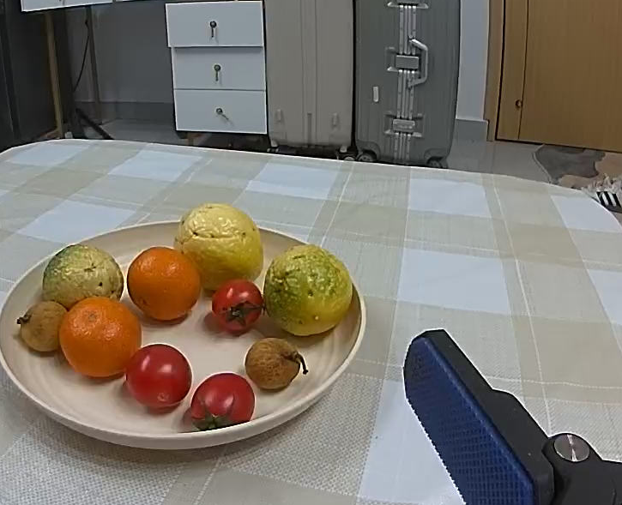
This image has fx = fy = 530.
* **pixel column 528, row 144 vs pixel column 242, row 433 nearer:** pixel column 242, row 433
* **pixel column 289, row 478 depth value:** 21 cm
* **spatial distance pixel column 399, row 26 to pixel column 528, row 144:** 95 cm
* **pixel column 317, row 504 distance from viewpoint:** 20 cm
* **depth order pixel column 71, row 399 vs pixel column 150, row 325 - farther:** pixel column 150, row 325
